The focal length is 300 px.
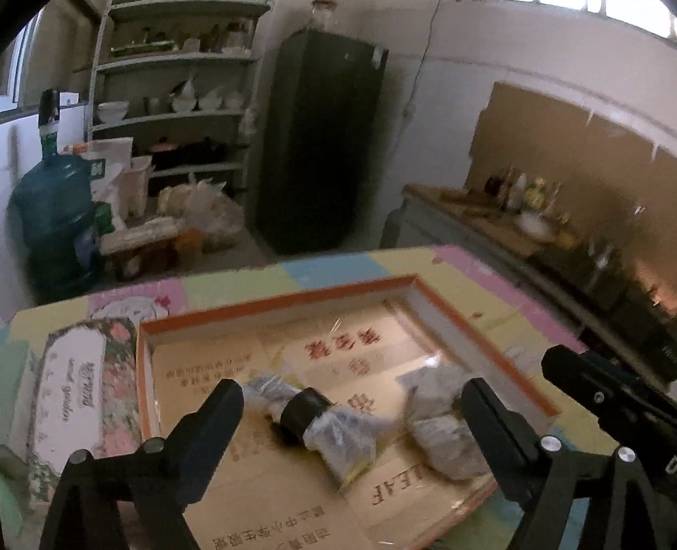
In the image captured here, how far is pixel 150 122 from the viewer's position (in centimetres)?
141.8

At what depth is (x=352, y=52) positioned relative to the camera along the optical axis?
140.6 centimetres

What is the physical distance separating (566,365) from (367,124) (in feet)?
6.339

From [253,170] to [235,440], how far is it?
6.687 feet

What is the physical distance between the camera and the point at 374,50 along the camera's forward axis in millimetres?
1437

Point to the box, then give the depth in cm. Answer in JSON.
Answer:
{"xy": [279, 307], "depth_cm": 27.5}

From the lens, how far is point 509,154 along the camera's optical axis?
4.015 feet

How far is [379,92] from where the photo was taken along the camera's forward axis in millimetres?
1637

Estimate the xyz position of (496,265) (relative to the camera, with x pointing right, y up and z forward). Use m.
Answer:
(0.501, 0.036, 0.867)

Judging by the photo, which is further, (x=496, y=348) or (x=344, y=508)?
(x=496, y=348)

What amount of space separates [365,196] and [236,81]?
1.264 m

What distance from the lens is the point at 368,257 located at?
44.6 centimetres

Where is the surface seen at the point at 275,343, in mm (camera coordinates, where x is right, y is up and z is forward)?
(-57, -61, 260)

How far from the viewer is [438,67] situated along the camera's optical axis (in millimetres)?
1446

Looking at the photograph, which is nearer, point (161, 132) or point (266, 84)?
point (161, 132)

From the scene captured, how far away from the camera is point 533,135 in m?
1.090

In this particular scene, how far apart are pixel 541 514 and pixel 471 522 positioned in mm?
162

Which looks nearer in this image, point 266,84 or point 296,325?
point 296,325
